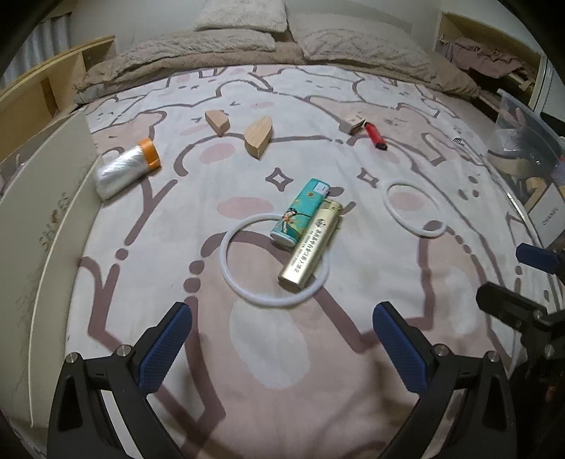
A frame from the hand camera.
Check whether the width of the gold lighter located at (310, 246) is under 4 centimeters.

yes

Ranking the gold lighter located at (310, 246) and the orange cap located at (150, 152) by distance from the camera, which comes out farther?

the orange cap

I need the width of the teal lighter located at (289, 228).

2.0 centimeters

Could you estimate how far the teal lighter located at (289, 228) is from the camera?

16.4 centimeters

